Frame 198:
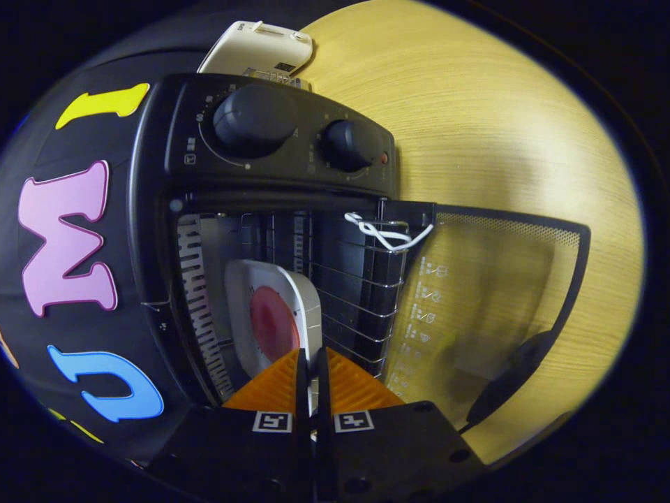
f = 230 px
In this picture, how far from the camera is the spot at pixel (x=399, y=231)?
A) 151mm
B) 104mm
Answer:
A
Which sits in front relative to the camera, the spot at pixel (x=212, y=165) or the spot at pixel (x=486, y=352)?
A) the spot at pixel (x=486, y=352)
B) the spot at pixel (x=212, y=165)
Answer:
B
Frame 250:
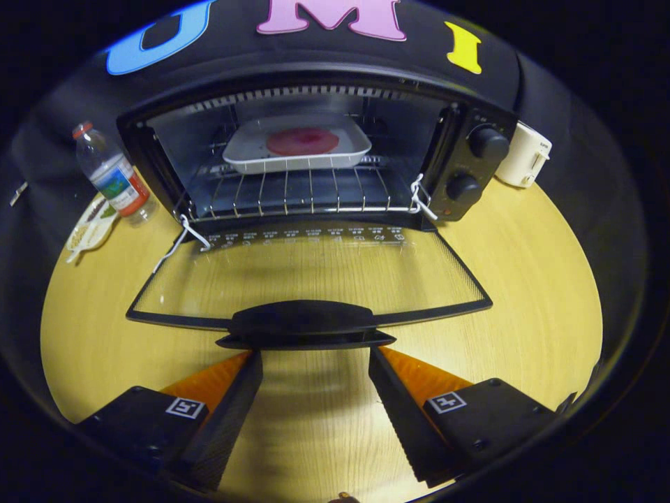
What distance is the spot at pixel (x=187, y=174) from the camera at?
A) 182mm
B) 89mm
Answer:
A
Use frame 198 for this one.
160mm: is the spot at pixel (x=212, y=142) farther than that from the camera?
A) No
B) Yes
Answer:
A
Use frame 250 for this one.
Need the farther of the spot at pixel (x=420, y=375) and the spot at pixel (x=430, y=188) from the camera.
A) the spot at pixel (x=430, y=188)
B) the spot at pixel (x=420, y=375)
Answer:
A
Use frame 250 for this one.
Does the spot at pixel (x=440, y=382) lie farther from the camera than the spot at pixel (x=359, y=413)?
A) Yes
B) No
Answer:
B
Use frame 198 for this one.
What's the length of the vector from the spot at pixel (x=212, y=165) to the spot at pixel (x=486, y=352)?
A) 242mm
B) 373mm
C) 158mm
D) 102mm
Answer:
A
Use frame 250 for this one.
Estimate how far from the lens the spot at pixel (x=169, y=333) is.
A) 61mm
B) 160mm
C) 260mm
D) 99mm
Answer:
B
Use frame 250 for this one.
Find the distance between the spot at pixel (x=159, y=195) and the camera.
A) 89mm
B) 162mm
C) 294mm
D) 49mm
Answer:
B
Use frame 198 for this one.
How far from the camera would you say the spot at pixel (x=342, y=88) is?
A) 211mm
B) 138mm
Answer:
A
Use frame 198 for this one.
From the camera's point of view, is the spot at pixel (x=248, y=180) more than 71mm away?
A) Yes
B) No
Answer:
A
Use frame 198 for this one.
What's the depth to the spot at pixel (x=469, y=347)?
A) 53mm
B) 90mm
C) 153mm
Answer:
C
